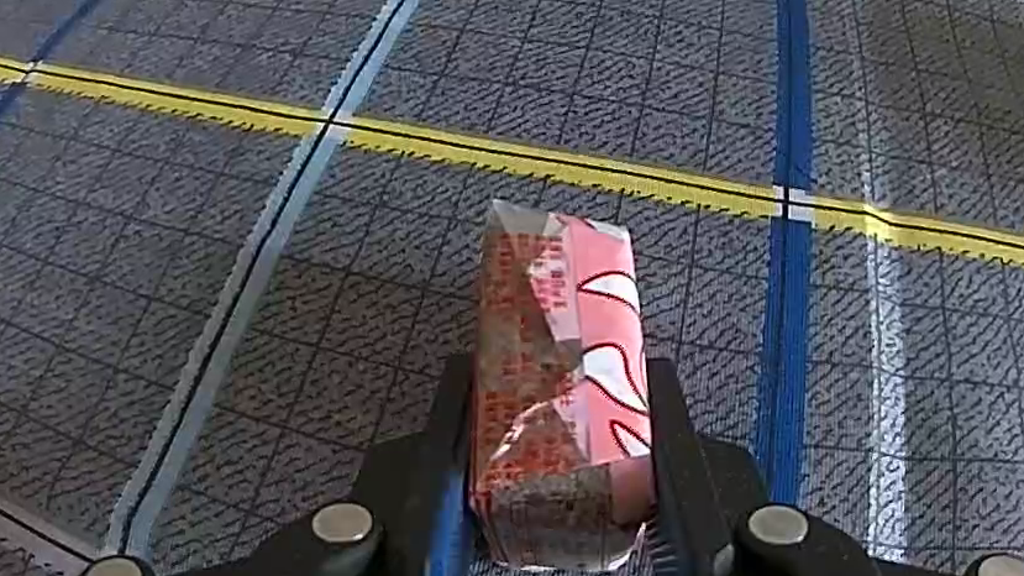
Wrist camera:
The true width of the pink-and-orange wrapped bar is 2.3 cm.
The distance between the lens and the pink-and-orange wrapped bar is 10.1 cm.
